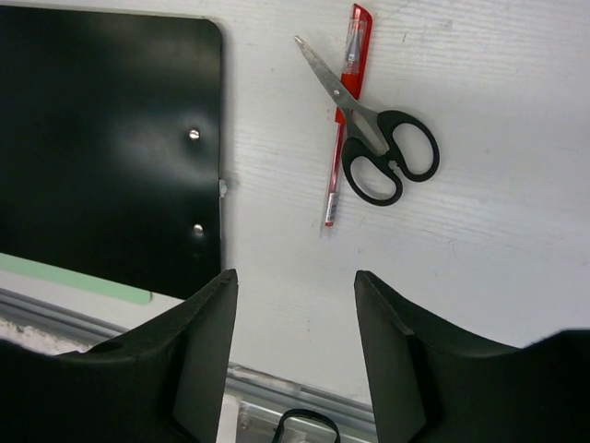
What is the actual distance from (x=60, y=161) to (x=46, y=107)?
0.141 feet

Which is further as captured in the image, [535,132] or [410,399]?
[535,132]

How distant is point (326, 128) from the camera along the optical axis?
23.7 cm

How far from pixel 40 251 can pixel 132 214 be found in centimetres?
12.5

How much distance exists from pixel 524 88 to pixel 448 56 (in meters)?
0.04

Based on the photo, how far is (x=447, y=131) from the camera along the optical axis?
21.9 cm

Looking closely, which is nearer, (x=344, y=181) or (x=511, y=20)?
(x=511, y=20)

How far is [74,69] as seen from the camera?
263mm

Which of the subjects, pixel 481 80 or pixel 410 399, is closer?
pixel 410 399

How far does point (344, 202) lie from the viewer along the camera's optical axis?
0.25 meters

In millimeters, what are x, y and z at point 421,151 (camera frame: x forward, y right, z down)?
(227, 77, -45)

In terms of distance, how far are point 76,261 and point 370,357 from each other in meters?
0.32

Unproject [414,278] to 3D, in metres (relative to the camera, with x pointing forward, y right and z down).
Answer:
(0.261, 0.083, 0.039)

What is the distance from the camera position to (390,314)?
9.6cm

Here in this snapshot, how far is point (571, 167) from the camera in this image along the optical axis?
0.687 ft

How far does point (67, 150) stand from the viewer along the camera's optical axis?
29.1cm

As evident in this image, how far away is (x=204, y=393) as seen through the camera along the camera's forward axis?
9.9 cm
